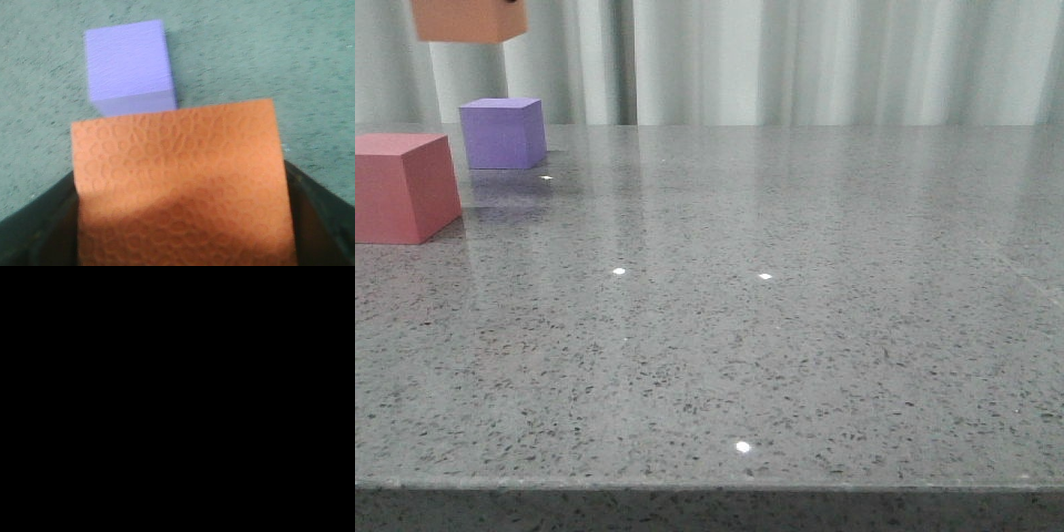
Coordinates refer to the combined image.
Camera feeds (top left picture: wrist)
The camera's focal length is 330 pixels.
[INFO] distance camera to the point at (1, 30): 32.9 cm.
[INFO] nearer the camera, the orange cube at pixel (179, 182) or the point at (347, 241): The point at (347, 241).
[INFO] camera-to-purple cube at pixel (129, 67) distance: 24.3 cm.
[INFO] nearer the camera, the point at (47, 134) or the point at (273, 252): The point at (273, 252).
[INFO] dist the purple cube at pixel (129, 67) to the orange cube at pixel (179, 182): 16.3 cm.
[INFO] the point at (121, 120) distance from lens: 9.8 cm.
[INFO] estimated depth of the point at (123, 178): 9.6 cm.
